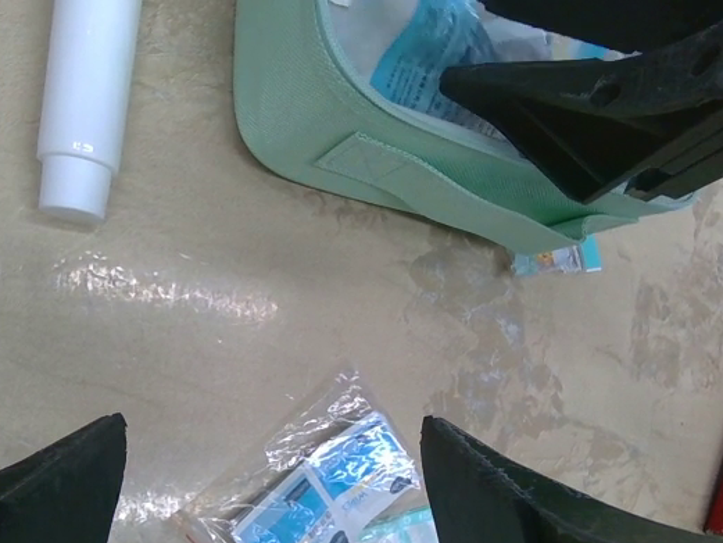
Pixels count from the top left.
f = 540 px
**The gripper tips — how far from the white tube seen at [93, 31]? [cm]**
17.1 cm.

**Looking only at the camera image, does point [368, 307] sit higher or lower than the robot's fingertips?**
Higher.

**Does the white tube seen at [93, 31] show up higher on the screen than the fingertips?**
Yes.

